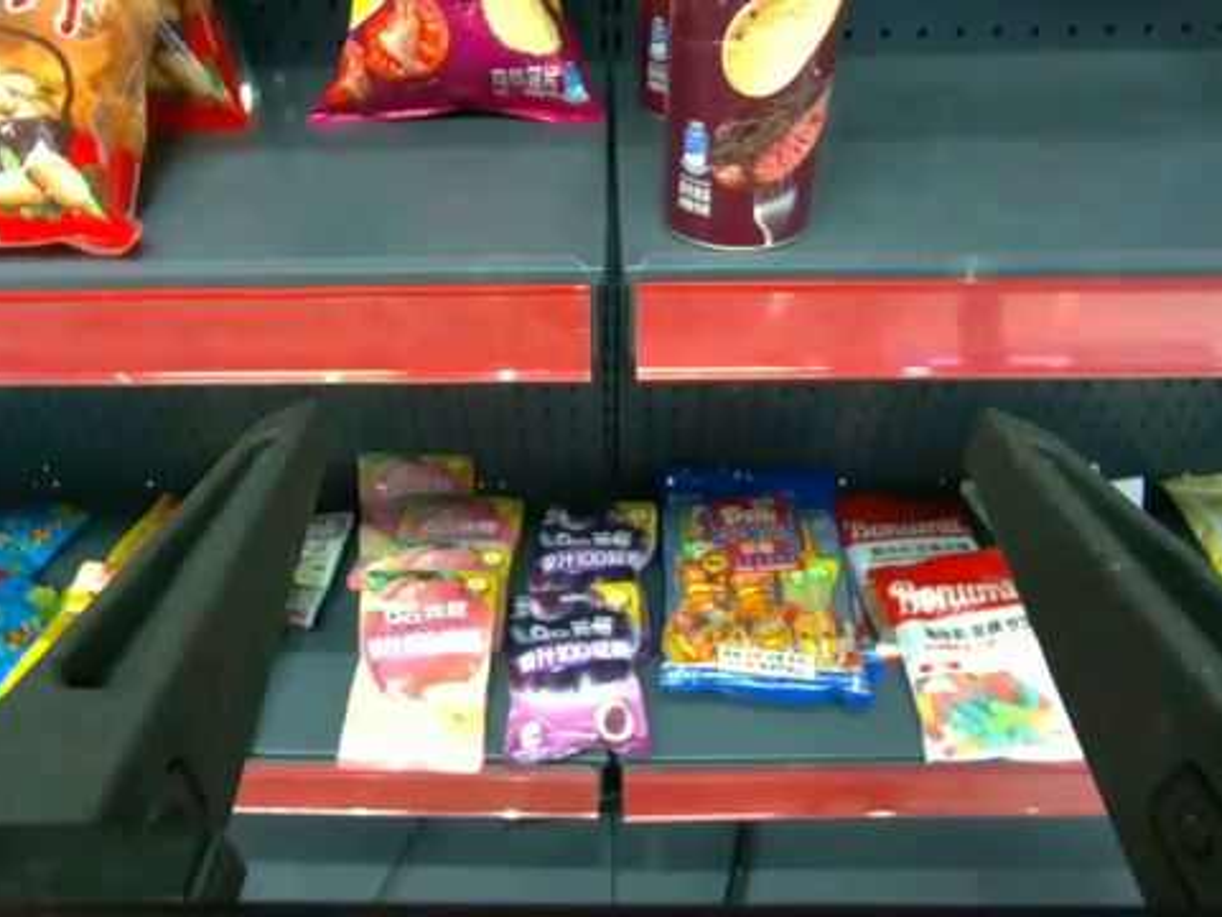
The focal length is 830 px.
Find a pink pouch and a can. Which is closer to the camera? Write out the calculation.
Pink pouch: pixel (441, 54), depth: about 44.4 cm
Can: pixel (752, 47), depth: about 29.8 cm
Compare the depths: 29.8 < 44.4
Answer: can
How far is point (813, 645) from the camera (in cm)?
64.8
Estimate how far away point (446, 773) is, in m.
0.610
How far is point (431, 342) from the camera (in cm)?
34.0
